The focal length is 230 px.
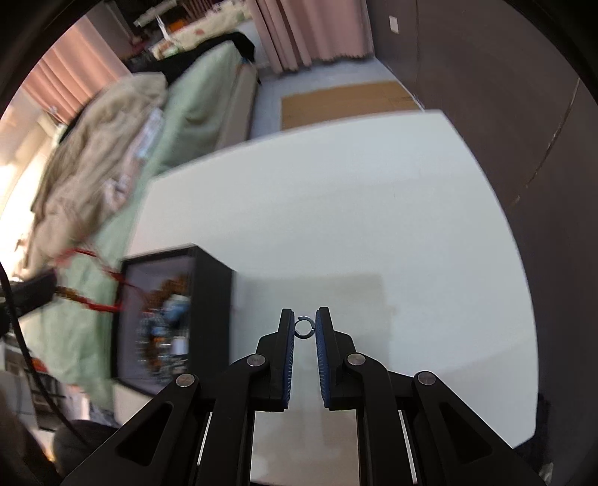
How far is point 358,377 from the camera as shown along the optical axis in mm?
72

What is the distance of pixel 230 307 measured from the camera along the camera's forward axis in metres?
0.19

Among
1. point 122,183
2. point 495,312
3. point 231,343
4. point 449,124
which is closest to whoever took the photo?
point 495,312

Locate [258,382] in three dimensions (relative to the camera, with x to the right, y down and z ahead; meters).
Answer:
(-0.015, 0.044, 0.072)

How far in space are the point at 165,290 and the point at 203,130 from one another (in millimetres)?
519

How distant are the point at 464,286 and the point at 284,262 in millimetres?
148

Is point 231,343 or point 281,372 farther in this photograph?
point 231,343

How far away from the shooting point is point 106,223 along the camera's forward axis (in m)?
0.32

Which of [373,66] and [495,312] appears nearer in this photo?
[495,312]

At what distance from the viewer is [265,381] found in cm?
7.2

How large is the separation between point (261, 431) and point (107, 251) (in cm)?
35.8

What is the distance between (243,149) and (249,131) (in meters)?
0.93

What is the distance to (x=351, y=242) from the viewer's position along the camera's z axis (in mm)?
183

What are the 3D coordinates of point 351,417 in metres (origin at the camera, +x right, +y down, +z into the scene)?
(0.035, 0.113, 0.132)

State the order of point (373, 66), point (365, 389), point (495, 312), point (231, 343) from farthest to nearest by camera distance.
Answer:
point (373, 66), point (231, 343), point (495, 312), point (365, 389)

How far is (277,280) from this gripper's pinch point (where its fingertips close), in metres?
0.06

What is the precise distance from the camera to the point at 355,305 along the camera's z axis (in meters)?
0.16

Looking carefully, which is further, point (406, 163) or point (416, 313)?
point (406, 163)

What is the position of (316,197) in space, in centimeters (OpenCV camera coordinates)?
(1.3, -5.5, 20.7)

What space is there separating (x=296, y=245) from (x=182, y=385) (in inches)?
5.81

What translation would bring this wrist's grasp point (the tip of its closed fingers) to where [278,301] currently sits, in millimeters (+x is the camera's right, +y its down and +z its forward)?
(-19, -1, 52)

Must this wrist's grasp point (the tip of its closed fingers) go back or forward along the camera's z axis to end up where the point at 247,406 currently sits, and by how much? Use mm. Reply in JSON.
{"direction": "back", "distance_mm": 71}

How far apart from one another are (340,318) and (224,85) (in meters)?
0.90

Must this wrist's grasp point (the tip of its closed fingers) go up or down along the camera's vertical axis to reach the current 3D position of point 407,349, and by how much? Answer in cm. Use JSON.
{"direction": "down", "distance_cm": 2.8}

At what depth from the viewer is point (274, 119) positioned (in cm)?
100.9

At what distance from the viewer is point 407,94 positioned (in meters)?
0.88

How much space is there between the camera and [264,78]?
4.149ft
